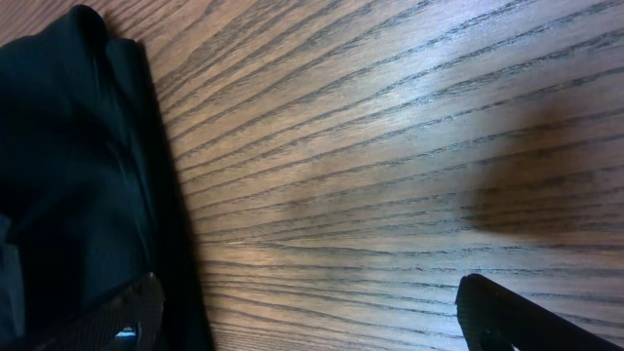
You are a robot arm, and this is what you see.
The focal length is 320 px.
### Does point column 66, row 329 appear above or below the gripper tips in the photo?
Point column 66, row 329 appears below the gripper tips in the photo.

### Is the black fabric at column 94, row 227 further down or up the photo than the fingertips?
The black fabric at column 94, row 227 is further up in the photo.

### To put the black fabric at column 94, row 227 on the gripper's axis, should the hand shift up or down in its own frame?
It's down.

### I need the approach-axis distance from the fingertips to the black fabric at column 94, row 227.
105mm or so.

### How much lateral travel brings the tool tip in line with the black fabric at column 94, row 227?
It comes to 146mm left.

